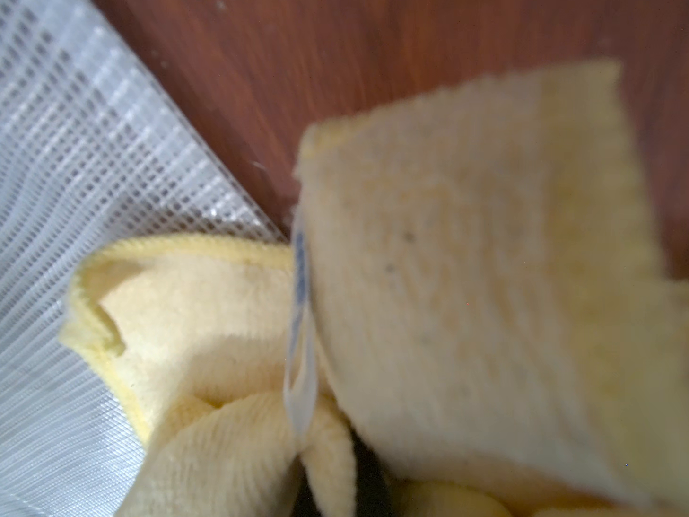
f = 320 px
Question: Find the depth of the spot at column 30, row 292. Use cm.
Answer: 8.8

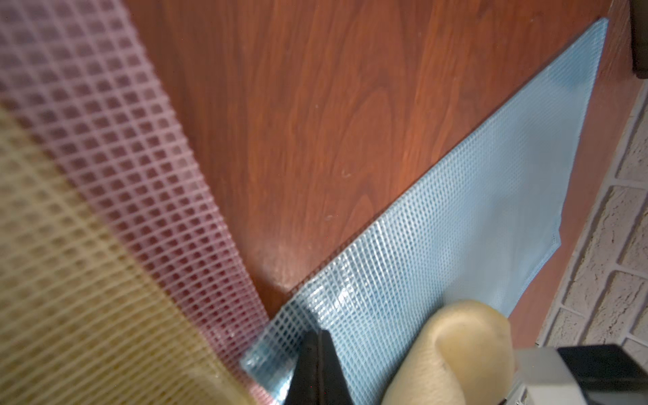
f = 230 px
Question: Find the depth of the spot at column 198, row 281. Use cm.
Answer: 6.2

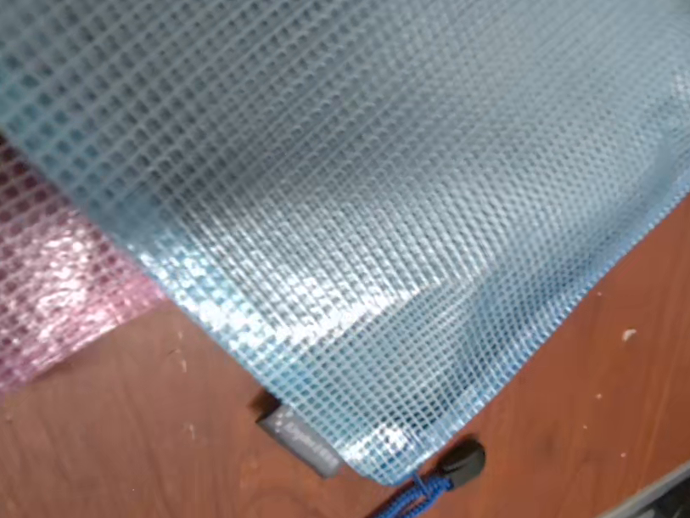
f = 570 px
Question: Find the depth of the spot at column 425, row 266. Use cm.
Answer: 15.2

